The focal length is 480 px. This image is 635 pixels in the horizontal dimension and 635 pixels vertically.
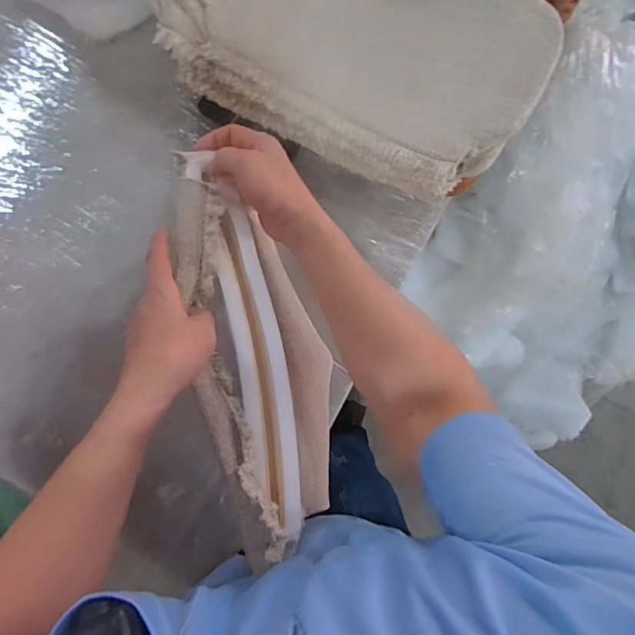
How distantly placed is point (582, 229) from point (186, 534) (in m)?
0.769

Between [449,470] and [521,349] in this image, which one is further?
[521,349]

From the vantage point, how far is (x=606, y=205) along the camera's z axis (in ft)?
2.631

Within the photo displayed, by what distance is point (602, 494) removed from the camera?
4.403 ft

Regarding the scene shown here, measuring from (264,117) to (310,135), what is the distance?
66 millimetres

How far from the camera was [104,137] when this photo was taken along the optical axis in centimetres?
74.5

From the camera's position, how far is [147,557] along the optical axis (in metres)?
0.631

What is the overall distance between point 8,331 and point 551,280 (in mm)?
865

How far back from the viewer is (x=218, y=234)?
0.486 meters

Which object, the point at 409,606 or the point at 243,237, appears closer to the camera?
the point at 409,606

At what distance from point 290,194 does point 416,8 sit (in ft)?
1.153

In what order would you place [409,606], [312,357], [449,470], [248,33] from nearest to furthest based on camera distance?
[409,606]
[449,470]
[312,357]
[248,33]

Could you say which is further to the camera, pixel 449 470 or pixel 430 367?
pixel 430 367

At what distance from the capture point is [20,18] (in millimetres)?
747

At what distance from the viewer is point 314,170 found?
2.348 feet

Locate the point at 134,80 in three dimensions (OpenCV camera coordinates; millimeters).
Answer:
(-279, -361, 734)

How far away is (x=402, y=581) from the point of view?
0.923 feet

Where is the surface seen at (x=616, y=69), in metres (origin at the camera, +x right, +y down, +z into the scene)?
(0.441, -0.366, 0.712)

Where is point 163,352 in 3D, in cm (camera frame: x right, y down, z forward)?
(-13.1, 3.0, 41.1)

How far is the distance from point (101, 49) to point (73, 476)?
64.0 cm

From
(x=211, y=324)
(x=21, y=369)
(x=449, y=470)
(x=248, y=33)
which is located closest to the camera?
(x=449, y=470)

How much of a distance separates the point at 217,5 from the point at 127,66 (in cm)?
20.8

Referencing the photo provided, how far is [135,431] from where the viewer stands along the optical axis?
1.289ft
